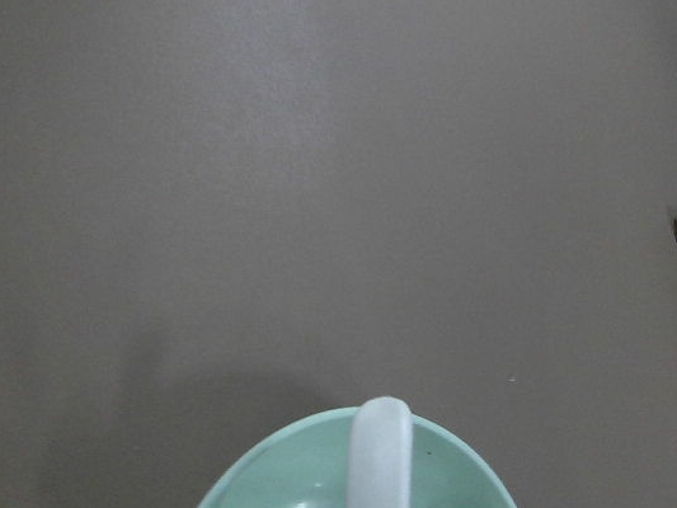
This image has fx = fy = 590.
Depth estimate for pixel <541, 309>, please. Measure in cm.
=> 32.2 centimetres
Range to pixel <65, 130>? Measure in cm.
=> 24.6 centimetres
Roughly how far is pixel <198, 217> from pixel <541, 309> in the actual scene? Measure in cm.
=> 18.9 centimetres
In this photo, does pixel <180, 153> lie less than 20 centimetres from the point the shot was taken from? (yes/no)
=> no
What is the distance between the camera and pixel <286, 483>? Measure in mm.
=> 222 millimetres
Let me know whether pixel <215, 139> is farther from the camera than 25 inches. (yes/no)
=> no
